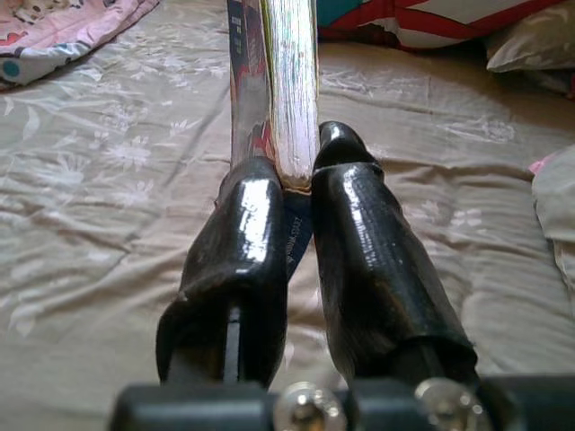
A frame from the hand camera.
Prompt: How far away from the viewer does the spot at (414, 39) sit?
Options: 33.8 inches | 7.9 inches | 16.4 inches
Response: 33.8 inches

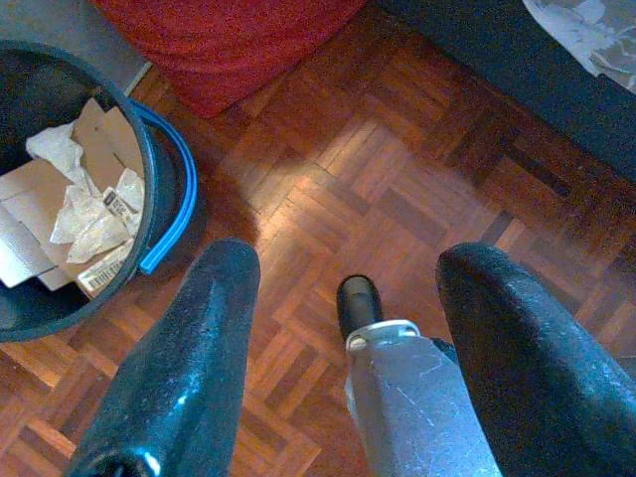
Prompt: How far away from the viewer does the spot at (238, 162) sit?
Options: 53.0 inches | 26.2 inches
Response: 26.2 inches

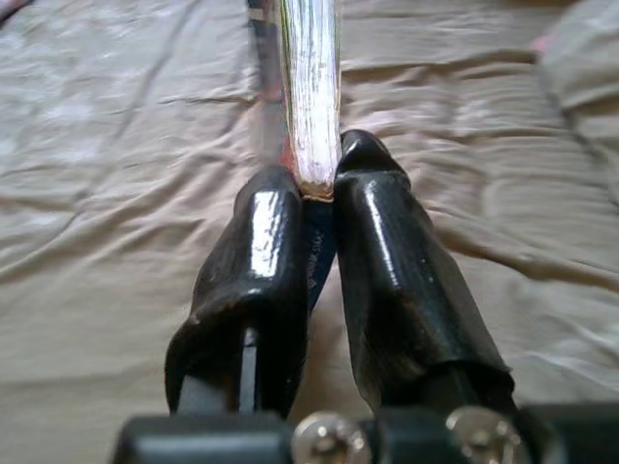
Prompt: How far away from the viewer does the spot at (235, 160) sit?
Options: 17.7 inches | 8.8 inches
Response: 17.7 inches

